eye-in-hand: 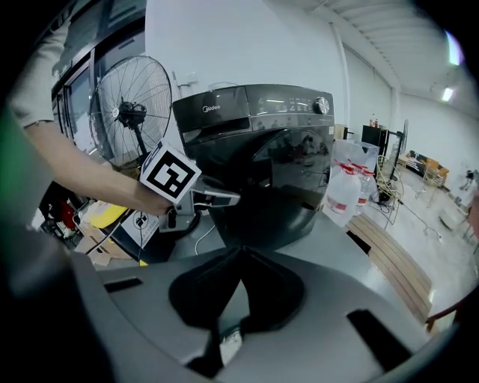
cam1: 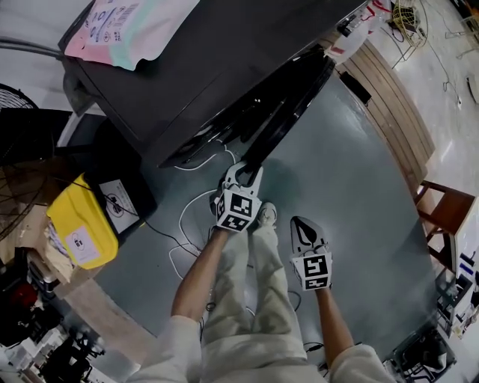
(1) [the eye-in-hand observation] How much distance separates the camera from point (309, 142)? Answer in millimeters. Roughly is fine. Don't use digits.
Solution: three hundred forty millimetres
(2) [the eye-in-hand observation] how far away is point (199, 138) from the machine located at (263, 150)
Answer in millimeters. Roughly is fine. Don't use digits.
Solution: one hundred eighty-five millimetres
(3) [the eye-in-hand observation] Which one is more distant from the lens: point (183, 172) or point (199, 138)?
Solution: point (199, 138)
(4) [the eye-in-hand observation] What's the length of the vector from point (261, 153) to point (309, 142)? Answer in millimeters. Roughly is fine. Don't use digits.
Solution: one hundred eighty-nine millimetres
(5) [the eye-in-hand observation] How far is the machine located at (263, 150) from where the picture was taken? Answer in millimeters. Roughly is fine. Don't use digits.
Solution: three hundred thirteen millimetres
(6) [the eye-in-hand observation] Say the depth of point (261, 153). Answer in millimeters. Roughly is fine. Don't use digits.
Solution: three hundred seventeen millimetres
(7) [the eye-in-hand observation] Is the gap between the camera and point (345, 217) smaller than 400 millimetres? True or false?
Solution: false
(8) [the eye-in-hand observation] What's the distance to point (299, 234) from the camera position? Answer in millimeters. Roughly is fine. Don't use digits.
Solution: six hundred sixty-eight millimetres
